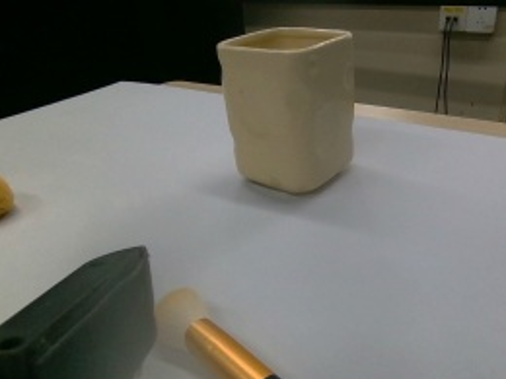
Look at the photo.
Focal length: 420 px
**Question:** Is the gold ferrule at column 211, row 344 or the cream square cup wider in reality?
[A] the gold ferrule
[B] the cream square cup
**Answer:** B

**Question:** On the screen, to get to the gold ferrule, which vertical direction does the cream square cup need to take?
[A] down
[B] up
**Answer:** A

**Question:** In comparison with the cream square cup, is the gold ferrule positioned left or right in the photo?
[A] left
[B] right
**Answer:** A

